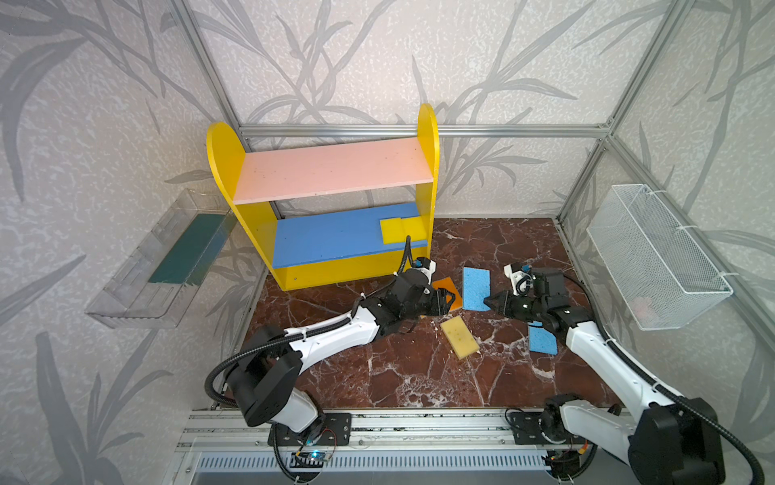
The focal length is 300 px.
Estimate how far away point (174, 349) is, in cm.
73.2
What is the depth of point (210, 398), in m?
0.442
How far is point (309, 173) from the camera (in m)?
0.776
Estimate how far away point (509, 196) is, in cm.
121.6
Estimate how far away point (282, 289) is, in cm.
101.5
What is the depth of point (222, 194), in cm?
68.4
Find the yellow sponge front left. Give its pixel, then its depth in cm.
(393, 232), 96.3 cm
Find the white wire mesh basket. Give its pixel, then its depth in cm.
(651, 281), 80.0 cm
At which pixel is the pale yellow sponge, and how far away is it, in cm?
(456, 333), 90.2 cm
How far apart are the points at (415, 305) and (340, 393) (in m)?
0.352
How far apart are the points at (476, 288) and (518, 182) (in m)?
0.539
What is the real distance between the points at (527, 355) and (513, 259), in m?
0.362
